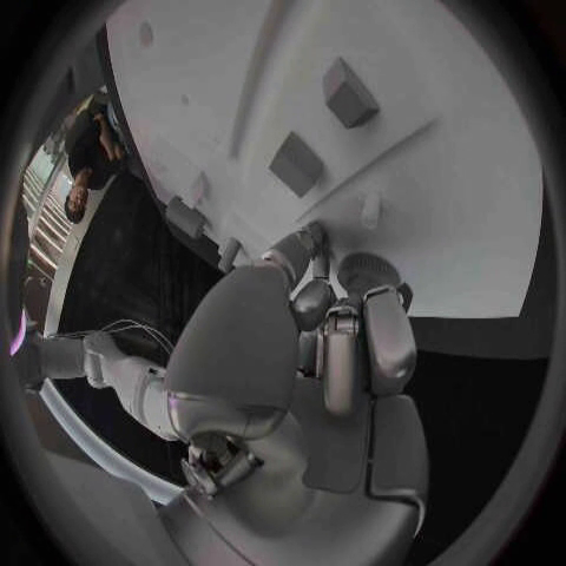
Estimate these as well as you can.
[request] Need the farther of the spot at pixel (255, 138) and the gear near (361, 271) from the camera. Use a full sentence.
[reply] Of the spot at pixel (255, 138) and the gear near (361, 271), the camera is farther from the gear near (361, 271).
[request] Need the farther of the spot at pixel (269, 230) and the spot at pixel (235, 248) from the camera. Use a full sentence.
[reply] Of the spot at pixel (269, 230) and the spot at pixel (235, 248), the camera is farther from the spot at pixel (235, 248).
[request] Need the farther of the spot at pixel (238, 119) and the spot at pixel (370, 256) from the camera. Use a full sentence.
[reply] Of the spot at pixel (238, 119) and the spot at pixel (370, 256), the camera is farther from the spot at pixel (370, 256).
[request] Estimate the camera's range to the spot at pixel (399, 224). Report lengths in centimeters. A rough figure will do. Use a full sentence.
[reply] The spot at pixel (399, 224) sits 8 centimetres from the camera.
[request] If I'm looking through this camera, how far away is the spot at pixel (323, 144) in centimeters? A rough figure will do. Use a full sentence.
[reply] Seen from the camera, the spot at pixel (323, 144) lies at a depth of 6 centimetres.
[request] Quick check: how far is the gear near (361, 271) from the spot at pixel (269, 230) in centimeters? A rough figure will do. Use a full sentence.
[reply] The gear near (361, 271) and the spot at pixel (269, 230) are 10 centimetres apart.
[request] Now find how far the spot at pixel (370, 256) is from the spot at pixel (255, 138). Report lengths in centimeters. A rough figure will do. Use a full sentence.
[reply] distance from the spot at pixel (255, 138) to the spot at pixel (370, 256) is roughly 11 centimetres
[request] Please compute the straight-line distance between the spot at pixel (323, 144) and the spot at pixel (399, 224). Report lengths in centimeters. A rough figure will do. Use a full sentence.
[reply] distance from the spot at pixel (323, 144) to the spot at pixel (399, 224) is roughly 6 centimetres
